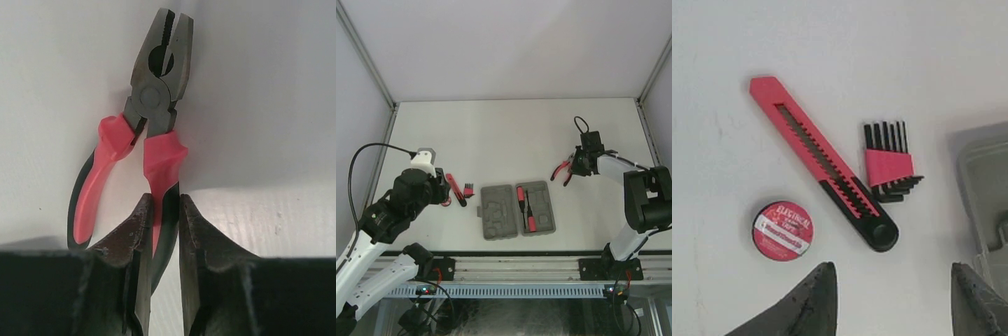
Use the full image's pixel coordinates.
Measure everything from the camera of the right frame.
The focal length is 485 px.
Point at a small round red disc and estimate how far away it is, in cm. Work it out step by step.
Position in the image: (784, 230)
Edges: (782, 201), (782, 261)
Span in pixels = 261 − 201 = 60 px
Real span ≈ 4.2 cm
Distance = focal length × real span ÷ span in pixels = 485 × 4.2 ÷ 60 = 34.0 cm
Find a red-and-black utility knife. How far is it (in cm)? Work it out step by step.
Position in the image: (824, 162)
Edges: (758, 77), (892, 247)
Span in pixels = √((892 − 758)² + (247 − 77)²) = 216 px
Real span ≈ 15.9 cm
Distance = focal length × real span ÷ span in pixels = 485 × 15.9 ÷ 216 = 35.7 cm
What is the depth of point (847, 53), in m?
0.376
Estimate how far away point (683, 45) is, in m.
0.359
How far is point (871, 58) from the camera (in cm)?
37.7
